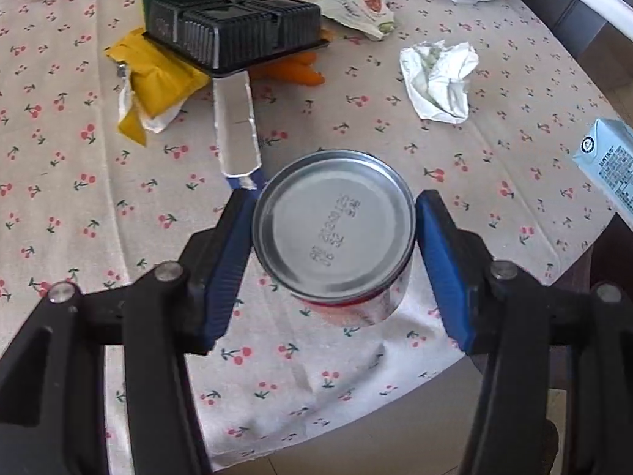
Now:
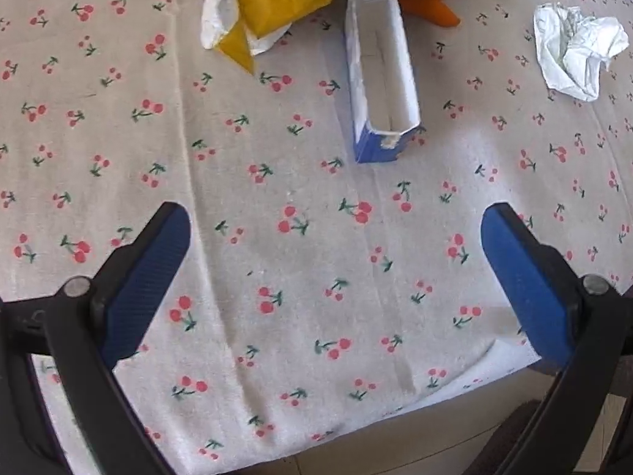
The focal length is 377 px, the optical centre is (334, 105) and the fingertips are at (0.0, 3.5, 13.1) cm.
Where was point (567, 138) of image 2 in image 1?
[445, 160]
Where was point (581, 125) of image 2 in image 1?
[462, 145]
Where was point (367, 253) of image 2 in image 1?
[256, 277]
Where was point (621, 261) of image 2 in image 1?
[527, 260]
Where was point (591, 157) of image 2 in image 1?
[475, 172]
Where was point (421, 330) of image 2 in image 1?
[313, 339]
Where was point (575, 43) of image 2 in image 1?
[433, 74]
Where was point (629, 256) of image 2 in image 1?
[537, 256]
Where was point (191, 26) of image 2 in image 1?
[112, 115]
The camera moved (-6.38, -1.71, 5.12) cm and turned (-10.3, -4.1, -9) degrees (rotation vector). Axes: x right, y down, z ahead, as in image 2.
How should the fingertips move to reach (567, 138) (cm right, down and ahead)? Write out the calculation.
Match in image 1: (445, 160)
Lens distortion: too large to triangulate
Estimated depth ≈ 23.3 cm
Right of the camera ≈ 16.8 cm
Down from the camera ≈ 2.4 cm
From the fingertips = (right, down, depth) − fingertips = (16.8, 2.4, 23.3) − (0.0, 3.5, 13.1) = (16.8, -1.1, 10.2) cm
Between the fingers? no
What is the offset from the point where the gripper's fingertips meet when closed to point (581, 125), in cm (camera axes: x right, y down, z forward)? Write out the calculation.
Match in image 1: (462, 145)
Lens distortion: too large to triangulate
Estimated depth ≈ 24.4 cm
Right of the camera ≈ 19.0 cm
Down from the camera ≈ 1.6 cm
From the fingertips = (right, down, depth) − fingertips = (19.0, 1.6, 24.4) − (0.0, 3.5, 13.1) = (19.0, -1.9, 11.3) cm
Between the fingers? no
